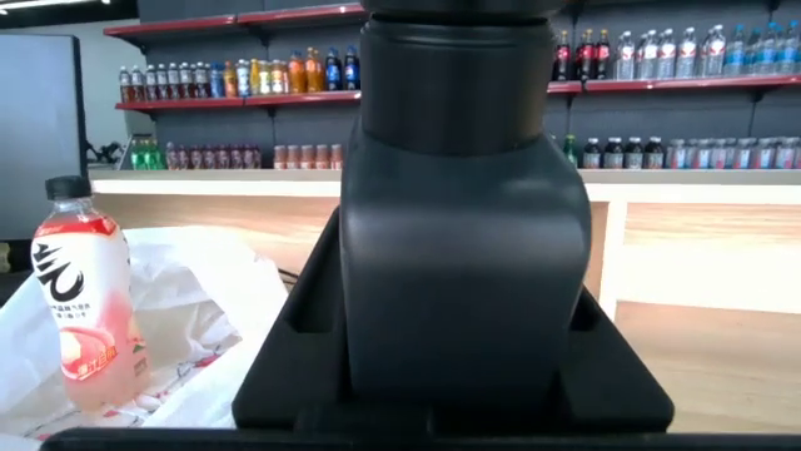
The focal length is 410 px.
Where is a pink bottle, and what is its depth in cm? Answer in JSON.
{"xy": [86, 312], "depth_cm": 34.6}
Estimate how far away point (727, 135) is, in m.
1.687
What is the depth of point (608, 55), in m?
1.594
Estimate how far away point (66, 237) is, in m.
0.330
